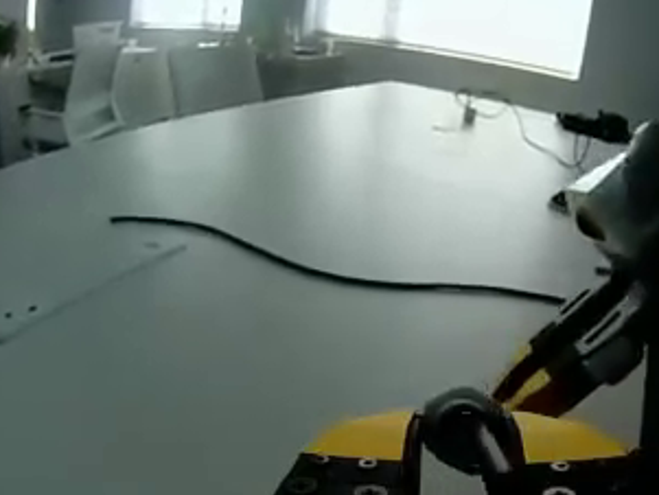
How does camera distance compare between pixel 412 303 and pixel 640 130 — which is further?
pixel 412 303

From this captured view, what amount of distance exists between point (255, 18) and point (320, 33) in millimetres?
652

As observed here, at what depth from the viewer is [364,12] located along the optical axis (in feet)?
8.745

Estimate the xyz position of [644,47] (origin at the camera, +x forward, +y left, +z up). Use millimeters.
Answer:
(1655, -1432, 949)

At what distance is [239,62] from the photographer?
1.953 metres

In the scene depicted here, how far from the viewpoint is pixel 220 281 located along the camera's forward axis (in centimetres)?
54.9

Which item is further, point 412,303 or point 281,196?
point 281,196

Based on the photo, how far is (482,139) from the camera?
3.999ft

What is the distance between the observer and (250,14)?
320.7 centimetres

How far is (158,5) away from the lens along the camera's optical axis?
4.017 metres

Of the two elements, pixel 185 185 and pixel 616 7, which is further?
pixel 616 7

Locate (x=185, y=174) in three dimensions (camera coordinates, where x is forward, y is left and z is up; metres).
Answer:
(0.864, 0.285, 0.133)

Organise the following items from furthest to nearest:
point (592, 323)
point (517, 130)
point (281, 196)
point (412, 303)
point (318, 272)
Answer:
point (517, 130) → point (281, 196) → point (318, 272) → point (412, 303) → point (592, 323)

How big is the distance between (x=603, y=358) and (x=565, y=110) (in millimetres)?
2215

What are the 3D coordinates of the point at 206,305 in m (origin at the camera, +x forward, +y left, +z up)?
(0.505, 0.139, -0.065)

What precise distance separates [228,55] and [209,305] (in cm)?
169.4

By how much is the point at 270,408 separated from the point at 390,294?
21.7cm

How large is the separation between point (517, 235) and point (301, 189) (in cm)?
37.9

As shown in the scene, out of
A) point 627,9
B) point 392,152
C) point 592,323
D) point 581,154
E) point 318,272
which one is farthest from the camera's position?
point 627,9

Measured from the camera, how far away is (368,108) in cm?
149.5

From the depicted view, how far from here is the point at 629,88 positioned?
177.9cm

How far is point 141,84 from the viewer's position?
3292 millimetres

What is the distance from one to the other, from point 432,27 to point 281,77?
919mm
